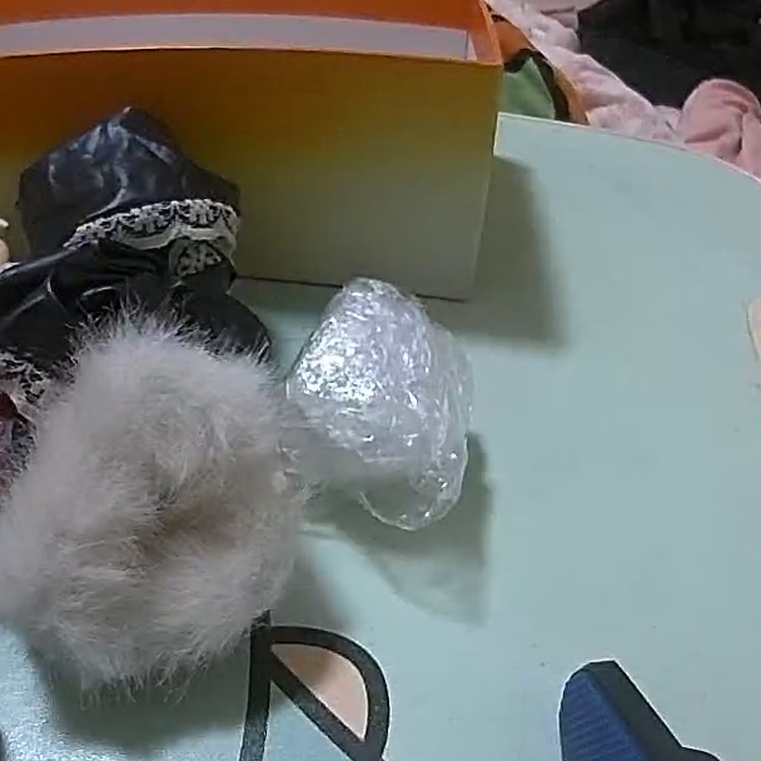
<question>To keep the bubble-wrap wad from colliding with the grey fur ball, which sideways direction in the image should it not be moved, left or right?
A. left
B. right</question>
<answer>A</answer>
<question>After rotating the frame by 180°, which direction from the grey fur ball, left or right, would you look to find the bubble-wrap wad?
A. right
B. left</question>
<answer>B</answer>
